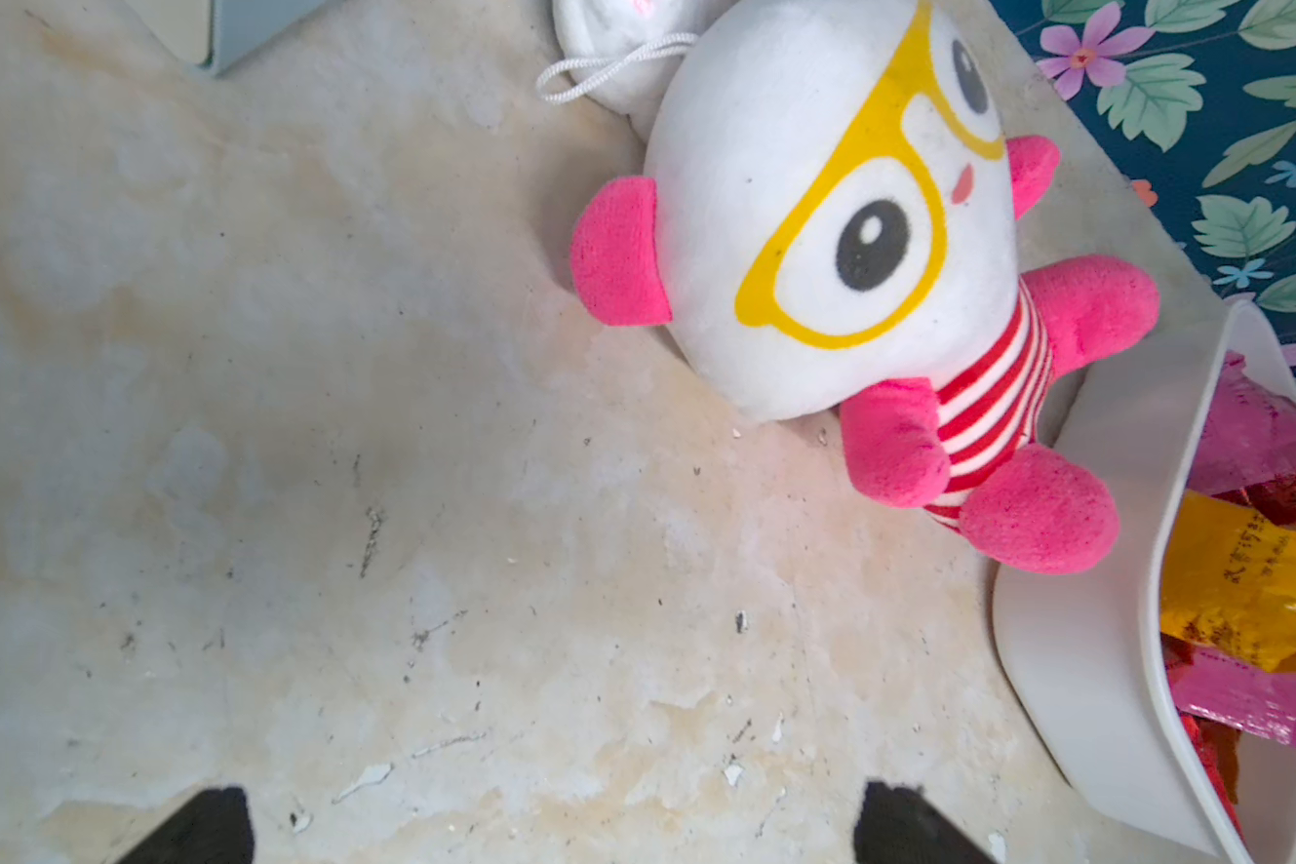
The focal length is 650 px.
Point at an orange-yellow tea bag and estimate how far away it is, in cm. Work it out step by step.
Position in the image: (1264, 590)
Edge pixels: (1260, 668), (1284, 529)
Apparent size = √((1284 - 1260)² + (668 - 529)²) = 141 px
Actual size ≈ 4.9 cm
Distance = focal length · actual size / apparent size = 650 · 4.9 / 141 = 22.6 cm
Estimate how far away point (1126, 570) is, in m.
0.245
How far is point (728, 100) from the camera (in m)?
0.167
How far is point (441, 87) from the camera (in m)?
0.194
